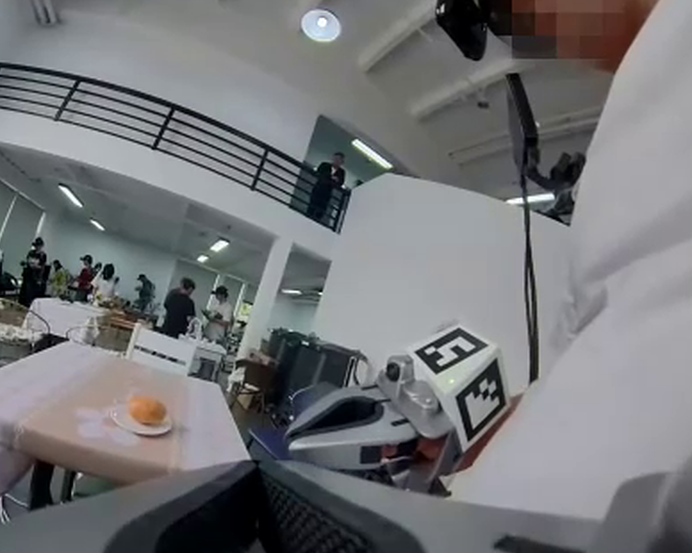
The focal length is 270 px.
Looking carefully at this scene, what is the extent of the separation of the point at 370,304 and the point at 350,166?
12.519 feet

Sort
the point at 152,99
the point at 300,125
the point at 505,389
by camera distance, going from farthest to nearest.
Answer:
the point at 300,125, the point at 152,99, the point at 505,389

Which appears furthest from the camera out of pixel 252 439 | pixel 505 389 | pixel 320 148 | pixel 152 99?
pixel 320 148

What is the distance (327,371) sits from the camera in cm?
246.2

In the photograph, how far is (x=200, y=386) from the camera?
913mm

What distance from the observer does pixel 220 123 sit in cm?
344.2

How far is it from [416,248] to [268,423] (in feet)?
8.450

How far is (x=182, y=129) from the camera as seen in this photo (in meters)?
3.196

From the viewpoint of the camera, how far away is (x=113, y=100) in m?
2.538

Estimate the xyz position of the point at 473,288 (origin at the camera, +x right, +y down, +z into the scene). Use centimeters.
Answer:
(118.2, 8.0, 255.6)

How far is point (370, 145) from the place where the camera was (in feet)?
17.814

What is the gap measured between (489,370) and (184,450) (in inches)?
23.36

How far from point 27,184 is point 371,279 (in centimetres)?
697.9

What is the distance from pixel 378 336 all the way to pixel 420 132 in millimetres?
5024

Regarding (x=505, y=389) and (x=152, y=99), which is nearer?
(x=505, y=389)

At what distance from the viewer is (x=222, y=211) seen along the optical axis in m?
3.427

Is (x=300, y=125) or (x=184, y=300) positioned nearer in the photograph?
(x=184, y=300)

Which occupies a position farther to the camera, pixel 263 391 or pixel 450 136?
pixel 450 136

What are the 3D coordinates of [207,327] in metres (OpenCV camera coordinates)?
(-2.201, 0.786, 3.877)

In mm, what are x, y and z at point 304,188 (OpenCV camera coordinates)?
(-639, -1474, 4457)

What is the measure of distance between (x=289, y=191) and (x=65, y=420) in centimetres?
430.3

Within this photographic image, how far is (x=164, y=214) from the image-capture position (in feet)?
13.205

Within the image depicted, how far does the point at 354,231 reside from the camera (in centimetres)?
428.2
